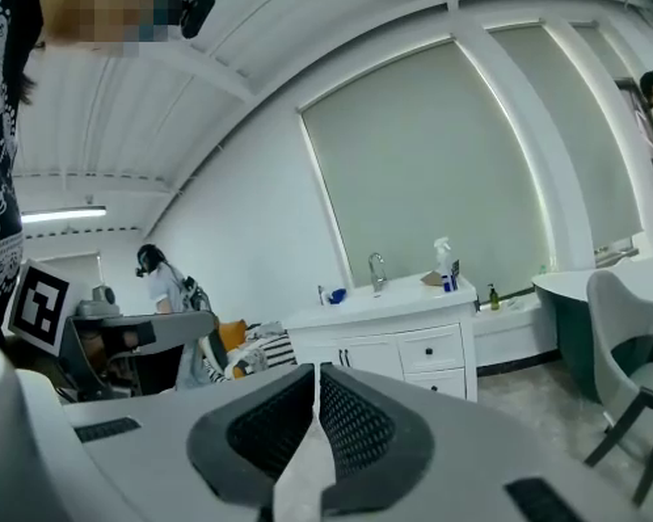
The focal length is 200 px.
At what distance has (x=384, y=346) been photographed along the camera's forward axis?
2.919 feet

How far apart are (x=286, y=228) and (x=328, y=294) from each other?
67.4 centimetres

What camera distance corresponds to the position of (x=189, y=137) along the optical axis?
5.931ft

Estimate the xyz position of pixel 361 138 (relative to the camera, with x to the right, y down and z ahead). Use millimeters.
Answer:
(290, -1006, 1455)

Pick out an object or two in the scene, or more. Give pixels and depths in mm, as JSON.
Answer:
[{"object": "cabinet", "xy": [397, 341], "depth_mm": 854}]

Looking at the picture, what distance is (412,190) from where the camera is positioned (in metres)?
1.338

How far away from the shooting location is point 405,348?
2.753 ft

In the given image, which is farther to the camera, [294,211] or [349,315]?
[294,211]

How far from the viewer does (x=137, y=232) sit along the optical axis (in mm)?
3208

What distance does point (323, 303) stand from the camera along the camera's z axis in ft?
4.620

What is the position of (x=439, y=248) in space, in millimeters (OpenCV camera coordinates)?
(495, -55, 792)

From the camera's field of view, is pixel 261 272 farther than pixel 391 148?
Yes

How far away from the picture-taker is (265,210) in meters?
1.739

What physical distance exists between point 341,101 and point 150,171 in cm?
259.7

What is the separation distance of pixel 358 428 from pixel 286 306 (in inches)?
68.02

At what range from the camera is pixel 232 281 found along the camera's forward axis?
6.713 ft

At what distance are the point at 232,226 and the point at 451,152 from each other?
6.894ft

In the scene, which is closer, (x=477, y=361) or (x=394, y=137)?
(x=477, y=361)
